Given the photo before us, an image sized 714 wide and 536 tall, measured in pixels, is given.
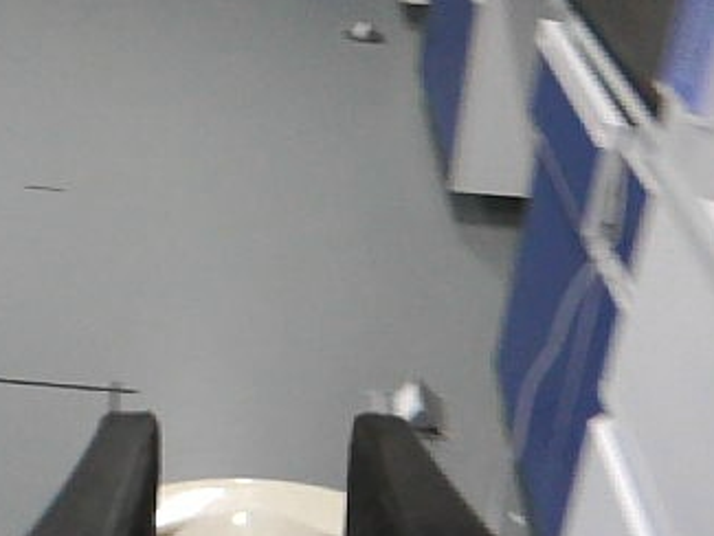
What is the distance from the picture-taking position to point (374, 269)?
7.494 ft

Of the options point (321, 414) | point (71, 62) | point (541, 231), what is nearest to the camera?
point (541, 231)

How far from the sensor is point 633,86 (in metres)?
1.249

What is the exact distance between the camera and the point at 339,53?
3441 mm

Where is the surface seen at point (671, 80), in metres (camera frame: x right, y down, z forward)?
(0.212, -0.128, 0.759)

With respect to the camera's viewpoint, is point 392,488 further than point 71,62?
No

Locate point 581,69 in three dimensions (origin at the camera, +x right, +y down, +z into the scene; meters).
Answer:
(0.294, -0.263, 1.462)

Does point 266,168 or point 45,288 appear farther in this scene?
point 266,168

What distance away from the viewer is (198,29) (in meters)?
3.523

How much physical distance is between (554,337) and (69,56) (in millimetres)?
2138

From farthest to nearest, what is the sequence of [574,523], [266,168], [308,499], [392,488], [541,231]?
1. [266,168]
2. [541,231]
3. [574,523]
4. [308,499]
5. [392,488]

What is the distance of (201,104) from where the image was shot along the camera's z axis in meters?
2.976

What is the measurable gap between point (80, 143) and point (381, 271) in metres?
0.902

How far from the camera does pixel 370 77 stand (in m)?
3.272

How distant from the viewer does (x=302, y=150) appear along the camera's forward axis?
2.770 metres

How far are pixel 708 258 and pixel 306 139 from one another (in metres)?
2.166

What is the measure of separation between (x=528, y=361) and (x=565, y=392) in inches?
8.37

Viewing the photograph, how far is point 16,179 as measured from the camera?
2.464m

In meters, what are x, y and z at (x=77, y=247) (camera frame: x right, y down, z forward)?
(-0.582, -0.043, 2.236)

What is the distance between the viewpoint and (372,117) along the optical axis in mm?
3001

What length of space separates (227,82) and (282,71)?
0.683 ft

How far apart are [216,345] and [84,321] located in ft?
0.843

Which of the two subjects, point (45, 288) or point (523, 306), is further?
point (45, 288)
